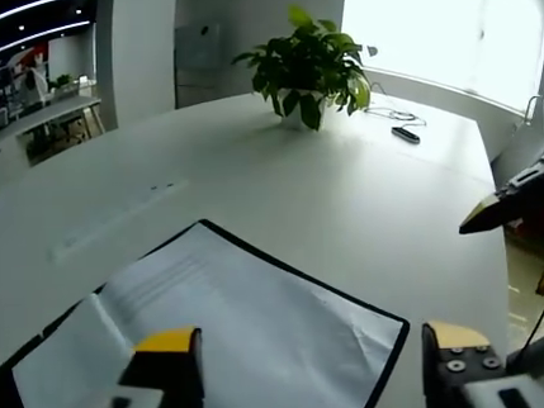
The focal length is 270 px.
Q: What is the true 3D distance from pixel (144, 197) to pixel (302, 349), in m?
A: 0.384
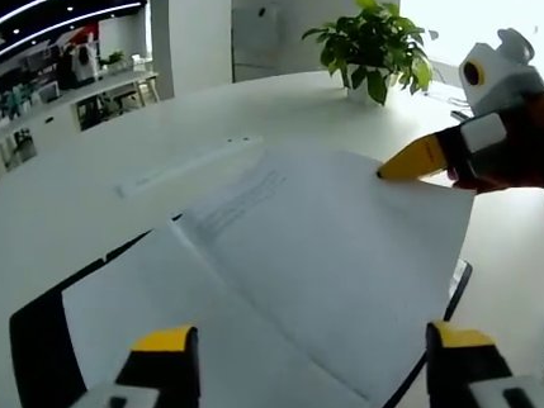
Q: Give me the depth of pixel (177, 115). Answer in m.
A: 0.718
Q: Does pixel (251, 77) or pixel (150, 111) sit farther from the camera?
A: pixel (251, 77)
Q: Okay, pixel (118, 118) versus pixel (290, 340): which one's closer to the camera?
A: pixel (290, 340)
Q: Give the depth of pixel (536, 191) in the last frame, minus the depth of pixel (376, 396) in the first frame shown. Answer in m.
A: 0.171
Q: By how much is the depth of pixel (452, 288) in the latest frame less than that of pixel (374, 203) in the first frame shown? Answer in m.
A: 0.230
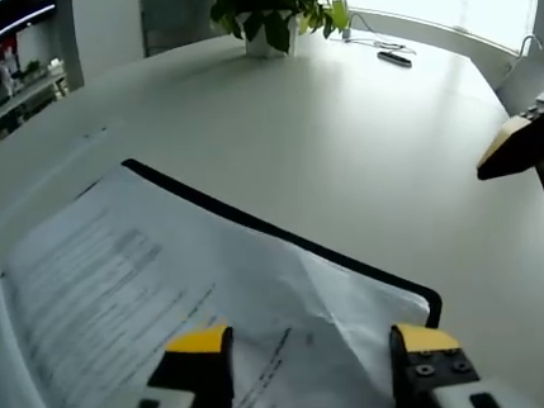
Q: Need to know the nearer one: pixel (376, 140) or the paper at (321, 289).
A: paper at (321, 289)
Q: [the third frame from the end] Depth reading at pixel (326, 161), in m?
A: 0.588
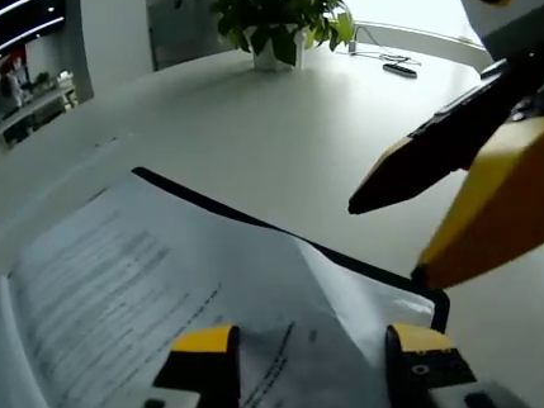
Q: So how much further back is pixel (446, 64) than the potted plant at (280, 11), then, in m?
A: 0.467
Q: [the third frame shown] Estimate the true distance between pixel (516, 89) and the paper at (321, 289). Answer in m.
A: 0.995
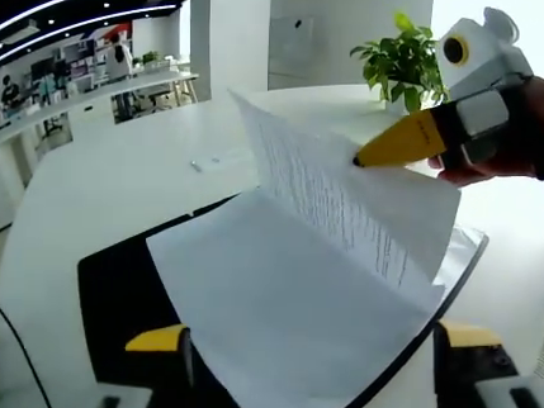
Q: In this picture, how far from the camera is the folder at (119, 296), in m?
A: 0.250
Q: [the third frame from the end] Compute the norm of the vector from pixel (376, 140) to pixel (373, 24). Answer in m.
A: 1.993
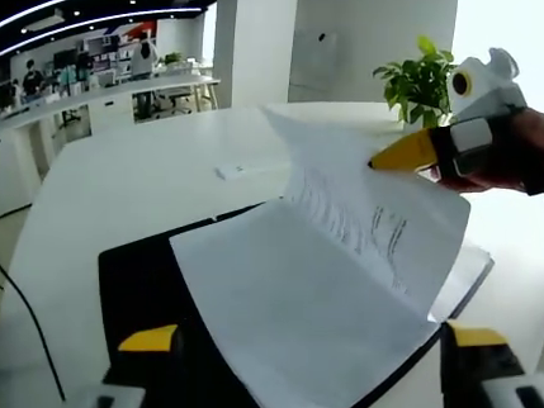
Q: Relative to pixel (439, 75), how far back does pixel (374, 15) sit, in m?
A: 1.590
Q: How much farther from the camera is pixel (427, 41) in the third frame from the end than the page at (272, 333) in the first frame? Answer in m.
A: 1.248
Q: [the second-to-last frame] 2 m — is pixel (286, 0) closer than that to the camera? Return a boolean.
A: false
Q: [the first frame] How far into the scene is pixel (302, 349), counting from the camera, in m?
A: 0.215
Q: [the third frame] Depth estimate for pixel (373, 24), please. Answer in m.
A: 1.621
